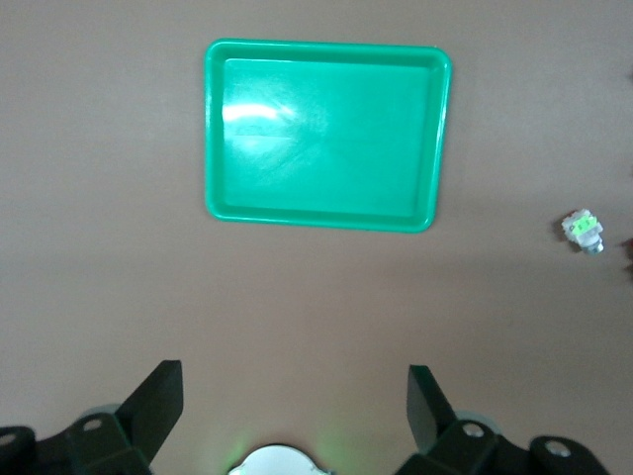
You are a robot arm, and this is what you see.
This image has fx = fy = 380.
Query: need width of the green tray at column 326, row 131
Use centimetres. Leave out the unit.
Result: 33.5
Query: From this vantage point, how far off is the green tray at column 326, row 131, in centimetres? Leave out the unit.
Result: 55.9
